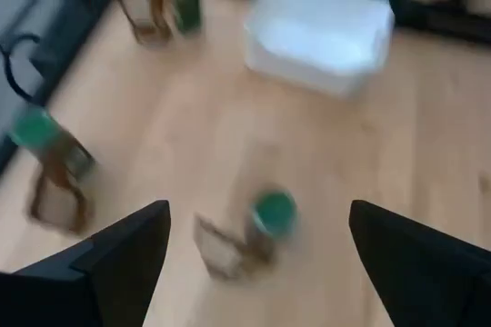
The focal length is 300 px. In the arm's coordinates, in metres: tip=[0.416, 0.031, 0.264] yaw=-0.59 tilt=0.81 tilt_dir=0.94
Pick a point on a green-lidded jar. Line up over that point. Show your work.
Green-lidded jar: pixel (275, 211)
Going straight down, the gripper lands at: (230, 282)
Offset right in the picture ≈ 0.037 m
Offset up in the picture ≈ 0.053 m
Picture right, in the arm's axes = (cos(yaw), sin(yaw)) = (cos(-0.59), sin(-0.59)) = (0.831, -0.556)
Picture up, in the arm's axes = (-sin(yaw), cos(yaw)) = (0.556, 0.831)
Move = offset right × picture right + offset up × picture up = 0.037 × (0.831, -0.556) + 0.053 × (0.556, 0.831) = (0.060, 0.023) m
Goal = tip + move = (0.416, 0.031) + (0.060, 0.023) = (0.476, 0.054) m
Distance to move = √(0.060² + 0.023²) = 0.064 m
Already lined up (within 0.02 m)? 0.064 ≥ 0.02, so no
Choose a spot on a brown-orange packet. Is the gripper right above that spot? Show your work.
Brown-orange packet: pixel (217, 252)
Going straight down, the gripper lands at: (230, 282)
Offset right in the picture ≈ -0.016 m
Offset up in the picture ≈ 0.020 m
Picture right, in the arm's axes = (cos(yaw), sin(yaw)) = (cos(-0.59), sin(-0.59)) = (0.831, -0.556)
Picture up, in the arm's axes = (-sin(yaw), cos(yaw)) = (0.556, 0.831)
Move = offset right × picture right + offset up × picture up = -0.016 × (0.831, -0.556) + 0.020 × (0.556, 0.831) = (-0.002, 0.026) m
Goal = tip + move = (0.416, 0.031) + (-0.002, 0.026) = (0.414, 0.057) m
Distance to move = √((-0.002)² + 0.026²) = 0.026 m
Lined up (within 0.02 m)? 0.026 ≥ 0.02, so no
